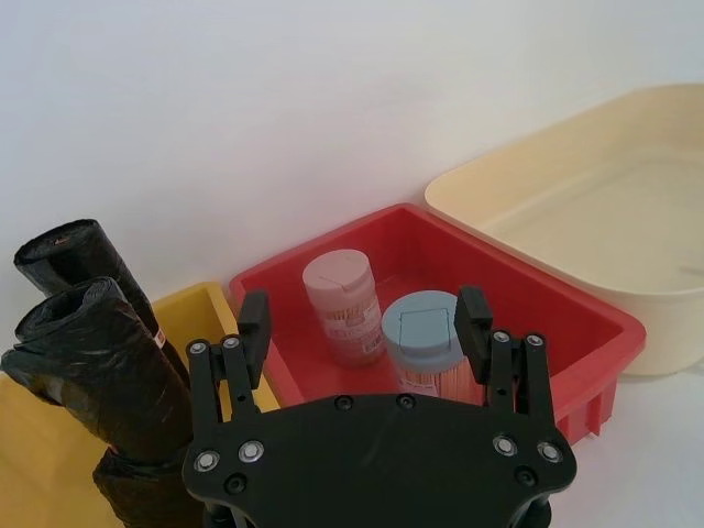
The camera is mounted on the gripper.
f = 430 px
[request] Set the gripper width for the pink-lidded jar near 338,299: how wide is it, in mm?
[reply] About 46 millimetres.
